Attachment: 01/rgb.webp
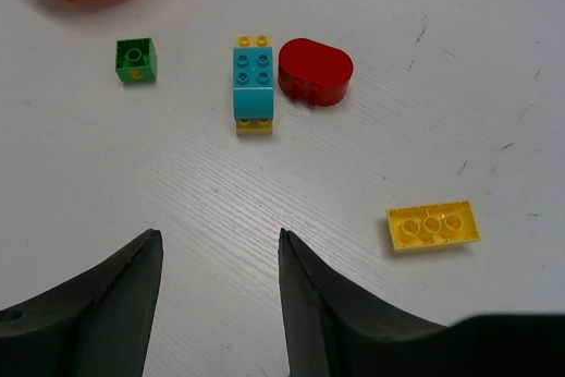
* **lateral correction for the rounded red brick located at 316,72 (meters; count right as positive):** 0.070
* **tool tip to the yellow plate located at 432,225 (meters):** 0.233
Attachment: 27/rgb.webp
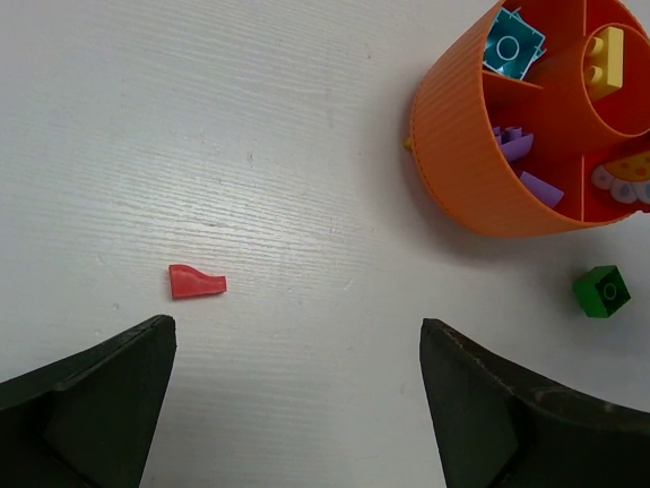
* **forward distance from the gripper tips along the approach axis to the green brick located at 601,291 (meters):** 0.136
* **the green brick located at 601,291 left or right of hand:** right
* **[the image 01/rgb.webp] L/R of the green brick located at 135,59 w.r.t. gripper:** left
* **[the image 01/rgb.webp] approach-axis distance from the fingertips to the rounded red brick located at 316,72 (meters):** 0.218
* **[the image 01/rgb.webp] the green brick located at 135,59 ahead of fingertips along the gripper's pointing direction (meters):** 0.258
